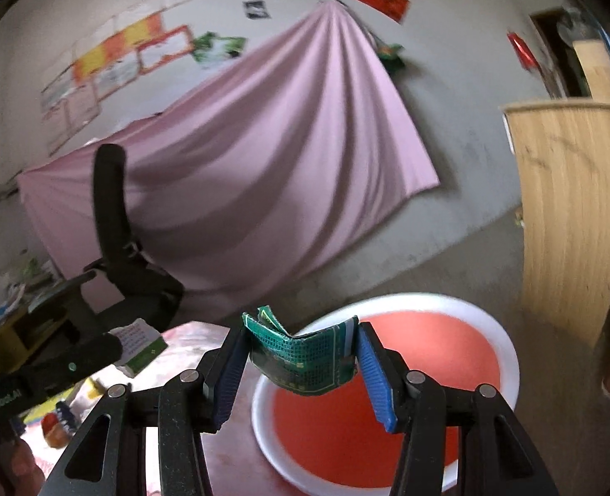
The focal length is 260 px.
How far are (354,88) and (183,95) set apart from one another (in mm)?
765

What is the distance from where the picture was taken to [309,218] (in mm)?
1078

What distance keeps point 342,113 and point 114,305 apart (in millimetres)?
1278

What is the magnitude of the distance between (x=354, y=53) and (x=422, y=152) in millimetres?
579

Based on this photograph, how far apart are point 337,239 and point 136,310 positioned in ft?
2.826

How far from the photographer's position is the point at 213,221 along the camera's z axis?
98.5 centimetres

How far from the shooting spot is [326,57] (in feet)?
3.136

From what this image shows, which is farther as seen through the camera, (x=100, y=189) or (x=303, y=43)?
(x=303, y=43)

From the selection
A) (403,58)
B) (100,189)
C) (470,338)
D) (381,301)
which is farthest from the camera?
(403,58)

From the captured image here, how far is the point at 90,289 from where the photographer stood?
84.8 cm

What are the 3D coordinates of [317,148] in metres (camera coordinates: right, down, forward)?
(0.055, -0.425, 1.035)

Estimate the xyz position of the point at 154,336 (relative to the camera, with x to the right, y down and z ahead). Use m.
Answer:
(-0.101, 0.058, 0.142)

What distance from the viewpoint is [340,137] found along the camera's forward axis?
1019mm

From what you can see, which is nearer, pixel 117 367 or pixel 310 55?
pixel 117 367

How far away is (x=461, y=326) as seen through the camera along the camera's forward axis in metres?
0.262

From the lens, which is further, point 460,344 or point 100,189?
point 100,189

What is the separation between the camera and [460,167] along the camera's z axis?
1.254 m

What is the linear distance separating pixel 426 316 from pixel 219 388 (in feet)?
1.007

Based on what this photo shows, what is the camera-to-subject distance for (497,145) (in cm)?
129.5

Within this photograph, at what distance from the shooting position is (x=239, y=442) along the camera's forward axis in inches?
7.05

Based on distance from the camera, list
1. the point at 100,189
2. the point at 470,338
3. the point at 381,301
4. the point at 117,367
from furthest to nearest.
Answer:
the point at 100,189 > the point at 381,301 > the point at 470,338 > the point at 117,367

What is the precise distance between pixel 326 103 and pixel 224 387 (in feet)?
3.800

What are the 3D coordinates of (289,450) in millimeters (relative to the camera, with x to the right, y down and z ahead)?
(-12, 179, 175)
